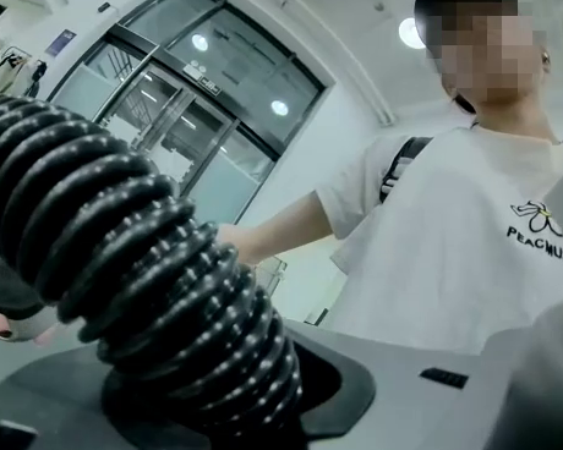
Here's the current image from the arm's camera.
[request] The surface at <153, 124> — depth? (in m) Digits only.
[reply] 2.118
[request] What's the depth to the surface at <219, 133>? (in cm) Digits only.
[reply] 269.0
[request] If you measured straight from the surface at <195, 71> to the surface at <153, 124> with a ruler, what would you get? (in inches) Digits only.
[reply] 42.3
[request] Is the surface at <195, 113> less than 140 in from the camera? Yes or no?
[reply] Yes
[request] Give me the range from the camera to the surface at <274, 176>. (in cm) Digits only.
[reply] 305.4
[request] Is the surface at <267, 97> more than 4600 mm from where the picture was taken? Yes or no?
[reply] No
